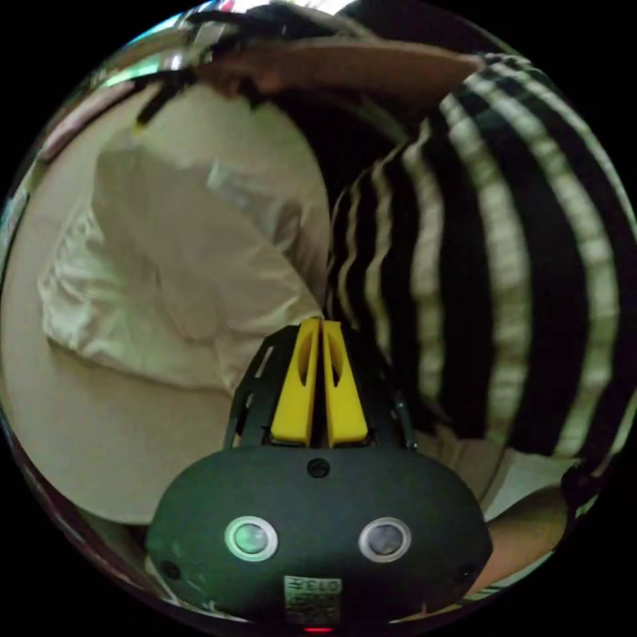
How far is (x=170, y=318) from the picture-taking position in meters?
0.14

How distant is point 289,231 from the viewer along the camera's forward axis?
22.4cm
